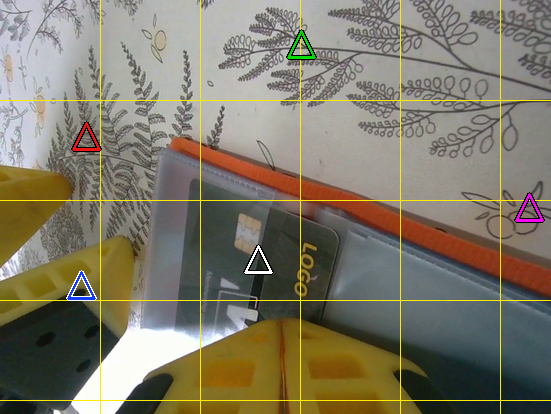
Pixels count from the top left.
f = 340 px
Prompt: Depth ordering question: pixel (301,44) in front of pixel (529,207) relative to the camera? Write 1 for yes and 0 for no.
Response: 0

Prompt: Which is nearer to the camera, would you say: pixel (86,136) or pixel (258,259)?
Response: pixel (258,259)

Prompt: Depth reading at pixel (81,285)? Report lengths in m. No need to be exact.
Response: 0.12

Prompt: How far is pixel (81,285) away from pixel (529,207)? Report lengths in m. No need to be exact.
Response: 0.14

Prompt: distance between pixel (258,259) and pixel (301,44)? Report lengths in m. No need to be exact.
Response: 0.06

